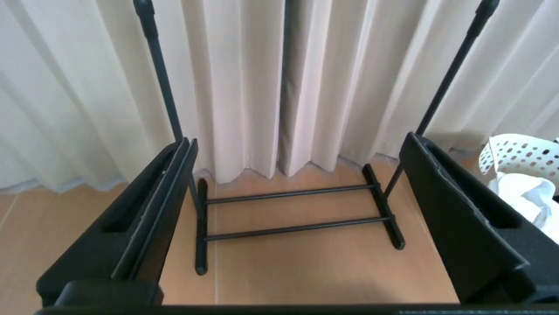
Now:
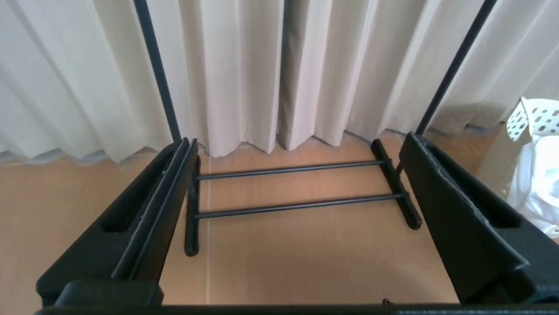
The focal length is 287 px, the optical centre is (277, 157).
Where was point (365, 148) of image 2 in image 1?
[357, 173]
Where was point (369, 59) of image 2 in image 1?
[358, 97]
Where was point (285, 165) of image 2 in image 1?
[284, 190]
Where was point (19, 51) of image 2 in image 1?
[53, 101]
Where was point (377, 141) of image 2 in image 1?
[368, 165]
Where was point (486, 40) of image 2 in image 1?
[462, 81]
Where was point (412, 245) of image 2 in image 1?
[397, 265]
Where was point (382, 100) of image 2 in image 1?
[371, 132]
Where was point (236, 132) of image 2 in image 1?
[240, 159]
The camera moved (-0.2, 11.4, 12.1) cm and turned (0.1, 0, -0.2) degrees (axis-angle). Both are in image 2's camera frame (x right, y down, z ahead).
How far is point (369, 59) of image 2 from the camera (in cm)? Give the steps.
Match in image 1: (358, 97)
Lens distortion: small
Corrected for the turn = (358, 97) rotated by (-0.1, 0, 0.2) degrees = (358, 98)
Parallax in y = 98 - 59 = 39 px
Pixels from centre = 98 - 157 = -59 px
Depth = (focal length × move down - pixels from centre × move ahead) / parallax = (287 × 11.4 - (-59) × 12.1) / 39 = (3271.8 - (-713.9)) / 39 = 3985.7 / 39 = 102.2 cm
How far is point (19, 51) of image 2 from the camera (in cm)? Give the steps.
Match in image 1: (53, 101)
Lens distortion: small
Corrected for the turn = (53, 101) rotated by (-0.1, 0, 0.2) degrees = (53, 101)
Parallax in y = 101 - 51 = 50 px
Pixels from centre = 101 - 157 = -56 px
Depth = (focal length × move down - pixels from centre × move ahead) / parallax = (287 × 11.4 - (-56) × 12.1) / 50 = (3271.8 - (-677.6)) / 50 = 3949.4 / 50 = 79.0 cm
